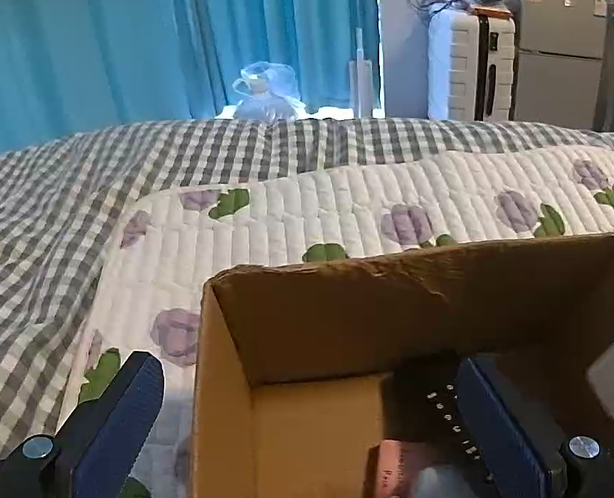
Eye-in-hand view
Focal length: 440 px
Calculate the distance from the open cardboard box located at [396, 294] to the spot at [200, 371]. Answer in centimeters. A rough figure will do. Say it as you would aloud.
ten centimetres
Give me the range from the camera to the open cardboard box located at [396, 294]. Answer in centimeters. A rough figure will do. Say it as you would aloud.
twenty centimetres
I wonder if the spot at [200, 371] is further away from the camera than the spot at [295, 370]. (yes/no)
no
